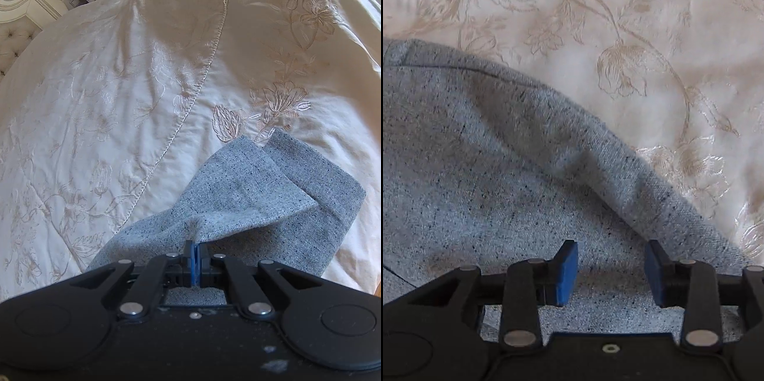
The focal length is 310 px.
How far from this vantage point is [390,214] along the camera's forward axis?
0.20m

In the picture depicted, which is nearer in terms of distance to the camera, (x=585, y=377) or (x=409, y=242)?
(x=585, y=377)

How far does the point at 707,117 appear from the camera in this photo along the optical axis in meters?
0.19

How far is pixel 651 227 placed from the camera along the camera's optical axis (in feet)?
0.53

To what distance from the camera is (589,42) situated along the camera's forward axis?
0.670 feet

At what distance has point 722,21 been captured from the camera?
19.9 centimetres

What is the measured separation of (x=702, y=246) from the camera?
0.16m

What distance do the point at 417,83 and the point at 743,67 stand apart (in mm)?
243

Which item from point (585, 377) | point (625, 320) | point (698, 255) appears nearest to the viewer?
point (585, 377)

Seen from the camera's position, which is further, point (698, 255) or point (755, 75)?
point (755, 75)

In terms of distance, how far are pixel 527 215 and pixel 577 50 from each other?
0.389ft

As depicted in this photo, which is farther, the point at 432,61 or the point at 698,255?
the point at 432,61

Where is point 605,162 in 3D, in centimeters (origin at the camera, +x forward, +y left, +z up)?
(16.3, -1.7, 1.5)

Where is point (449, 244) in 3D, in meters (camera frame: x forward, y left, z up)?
(0.198, 0.086, -0.037)

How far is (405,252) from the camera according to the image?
200 millimetres

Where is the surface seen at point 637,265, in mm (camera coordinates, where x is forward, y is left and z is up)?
(186, -39, -47)

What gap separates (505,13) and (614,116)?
0.13 m

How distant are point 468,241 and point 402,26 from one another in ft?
0.67

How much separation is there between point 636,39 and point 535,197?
132 millimetres

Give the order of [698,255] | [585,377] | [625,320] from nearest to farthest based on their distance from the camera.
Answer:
[585,377] < [698,255] < [625,320]

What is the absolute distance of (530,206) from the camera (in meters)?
0.19

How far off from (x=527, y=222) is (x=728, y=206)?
13.5 centimetres

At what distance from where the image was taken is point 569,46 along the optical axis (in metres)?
0.20
